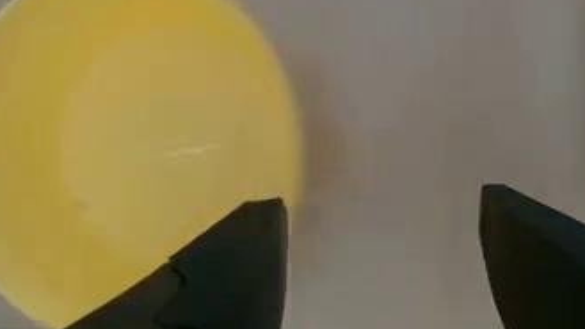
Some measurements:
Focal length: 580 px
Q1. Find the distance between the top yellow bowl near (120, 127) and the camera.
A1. 22.9 centimetres

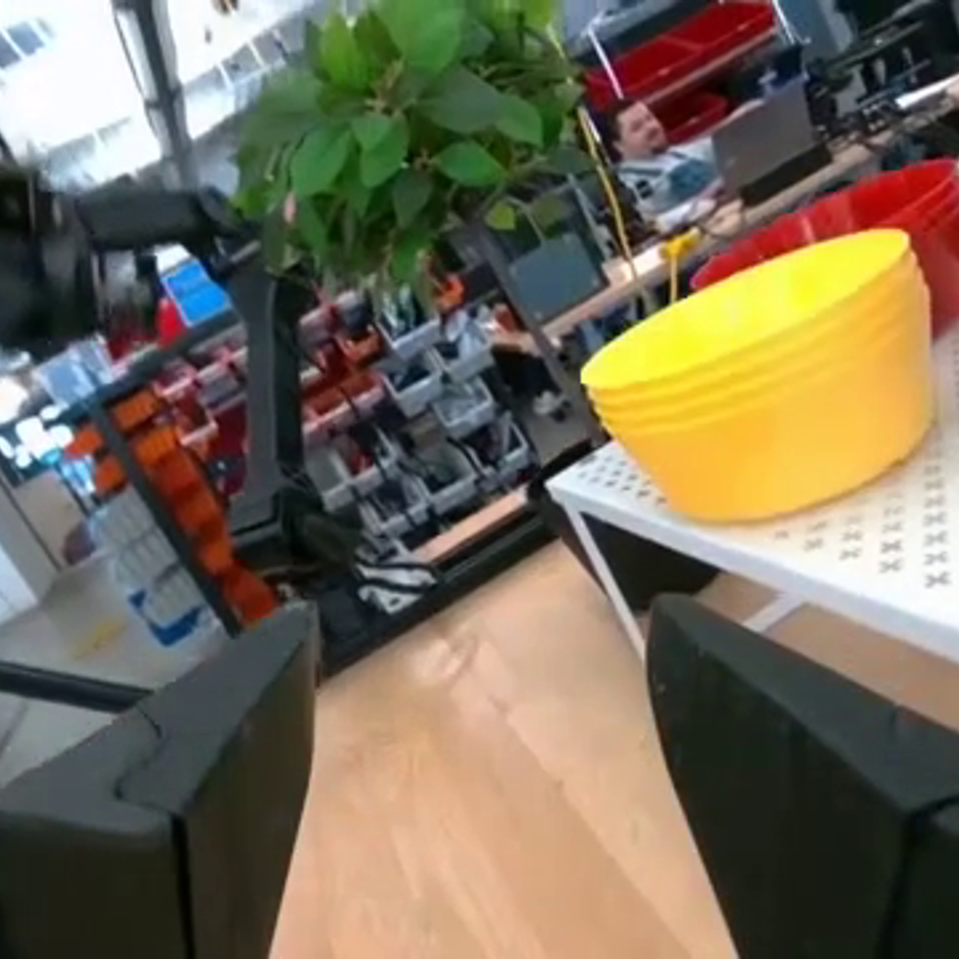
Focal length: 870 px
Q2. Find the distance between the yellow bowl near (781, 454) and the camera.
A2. 27.5 centimetres

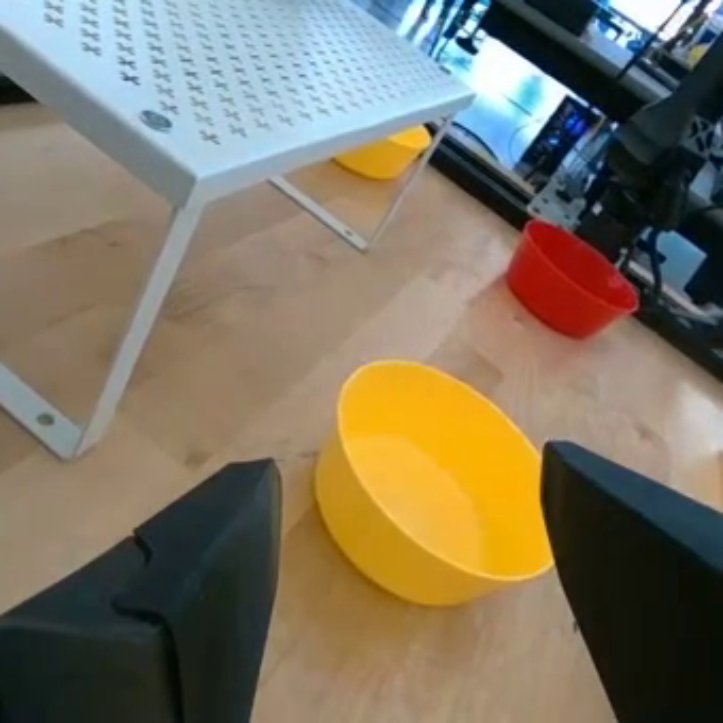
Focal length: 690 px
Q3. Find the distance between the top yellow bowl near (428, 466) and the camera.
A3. 36.2 centimetres

